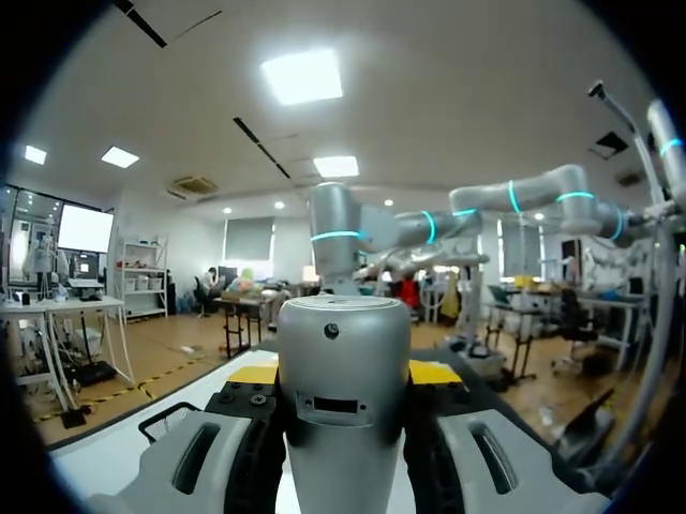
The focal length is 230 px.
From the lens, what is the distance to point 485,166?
8.959 feet

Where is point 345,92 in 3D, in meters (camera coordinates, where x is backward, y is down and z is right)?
(-1.658, -1.590, -0.024)

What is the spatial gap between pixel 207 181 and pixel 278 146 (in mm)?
1812

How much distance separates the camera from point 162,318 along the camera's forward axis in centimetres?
328.9

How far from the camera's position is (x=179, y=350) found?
82.84 inches

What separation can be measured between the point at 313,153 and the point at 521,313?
10.062 ft

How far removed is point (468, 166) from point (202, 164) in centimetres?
403.8

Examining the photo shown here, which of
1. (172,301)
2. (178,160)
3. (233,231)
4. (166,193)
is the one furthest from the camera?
(233,231)

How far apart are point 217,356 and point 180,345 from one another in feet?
2.14

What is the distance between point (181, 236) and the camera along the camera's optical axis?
4.29 meters

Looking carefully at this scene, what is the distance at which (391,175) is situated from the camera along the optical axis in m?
3.44

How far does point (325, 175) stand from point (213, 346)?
3.06 meters

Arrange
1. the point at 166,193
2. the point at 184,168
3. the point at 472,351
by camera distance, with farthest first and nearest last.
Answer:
the point at 166,193 → the point at 184,168 → the point at 472,351

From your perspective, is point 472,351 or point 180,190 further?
point 180,190

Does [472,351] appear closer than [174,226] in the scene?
Yes

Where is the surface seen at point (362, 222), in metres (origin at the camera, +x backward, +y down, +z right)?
(-0.480, -0.091, 0.031)

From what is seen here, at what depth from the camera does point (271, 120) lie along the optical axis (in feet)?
6.61

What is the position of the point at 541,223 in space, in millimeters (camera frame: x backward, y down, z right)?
(-3863, -982, 4587)

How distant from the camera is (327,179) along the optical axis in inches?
144.74

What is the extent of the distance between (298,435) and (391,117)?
101.39 inches

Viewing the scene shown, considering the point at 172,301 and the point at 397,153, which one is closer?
the point at 397,153

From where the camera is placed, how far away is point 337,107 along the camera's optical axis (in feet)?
6.18

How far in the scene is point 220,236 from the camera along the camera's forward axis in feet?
18.00
